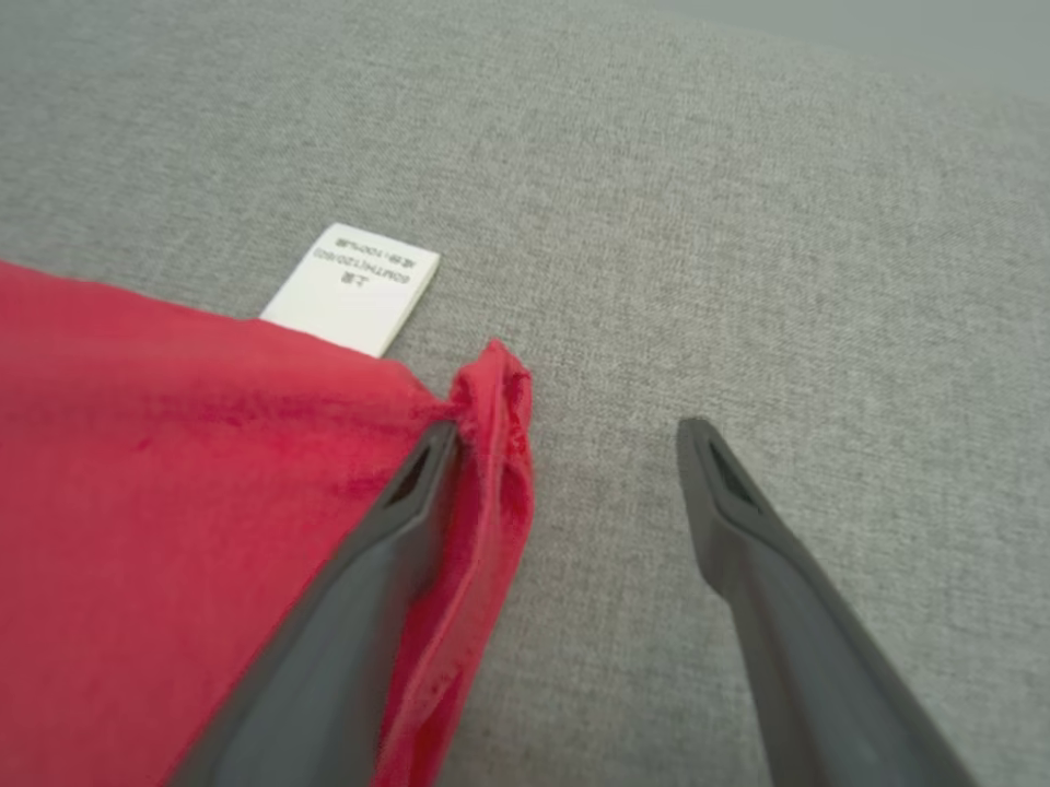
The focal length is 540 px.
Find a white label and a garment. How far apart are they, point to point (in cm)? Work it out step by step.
White label: pixel (351, 291), depth ≈ 11.7 cm
Garment: pixel (127, 451), depth ≈ 9.6 cm
Gap in the image plane ≈ 4.7 cm
Depth gap = 11.7 − 9.6 = 2.1 cm
Straight-line distance = √(gap in the image plane² + depth gap²) = √(4.7² + 2.1²) = 5.1 cm
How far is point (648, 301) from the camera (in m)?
0.127
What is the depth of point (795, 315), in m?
0.130
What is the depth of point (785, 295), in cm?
13.3
